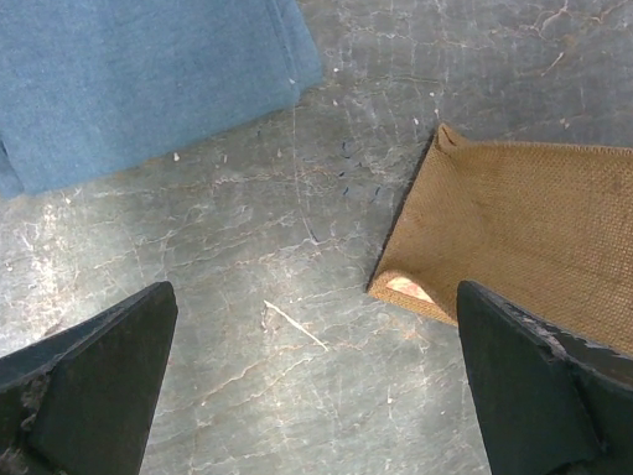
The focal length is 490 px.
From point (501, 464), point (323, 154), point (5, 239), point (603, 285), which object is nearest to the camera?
point (501, 464)

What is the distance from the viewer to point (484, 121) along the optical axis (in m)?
0.41

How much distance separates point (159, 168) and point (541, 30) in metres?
0.35

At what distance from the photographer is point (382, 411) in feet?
1.37

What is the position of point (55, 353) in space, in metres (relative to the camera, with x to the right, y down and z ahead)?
(-0.049, 0.022, 0.090)

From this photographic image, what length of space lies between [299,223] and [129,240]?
0.12 meters

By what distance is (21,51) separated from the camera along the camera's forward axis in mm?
256

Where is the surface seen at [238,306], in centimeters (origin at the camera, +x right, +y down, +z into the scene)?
(-5.7, 5.0, 35.5)

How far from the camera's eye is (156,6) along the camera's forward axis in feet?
0.92

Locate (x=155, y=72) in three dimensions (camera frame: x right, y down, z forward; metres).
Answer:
(-0.096, -0.098, 0.285)

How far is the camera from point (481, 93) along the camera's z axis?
407 millimetres

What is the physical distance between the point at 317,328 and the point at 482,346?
0.27 meters

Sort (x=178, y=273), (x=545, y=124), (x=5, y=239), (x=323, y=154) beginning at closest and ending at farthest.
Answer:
1. (x=5, y=239)
2. (x=178, y=273)
3. (x=323, y=154)
4. (x=545, y=124)

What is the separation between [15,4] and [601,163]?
323 mm

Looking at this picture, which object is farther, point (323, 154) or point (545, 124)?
point (545, 124)

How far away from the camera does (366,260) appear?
15.30 inches

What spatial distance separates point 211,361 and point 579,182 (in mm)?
269

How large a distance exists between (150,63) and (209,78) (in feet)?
0.12

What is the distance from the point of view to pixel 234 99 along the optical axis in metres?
0.30

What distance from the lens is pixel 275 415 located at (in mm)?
379

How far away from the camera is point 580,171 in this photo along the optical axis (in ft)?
0.87

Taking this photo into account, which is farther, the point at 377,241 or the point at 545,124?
the point at 545,124

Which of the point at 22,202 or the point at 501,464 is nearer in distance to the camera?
the point at 501,464
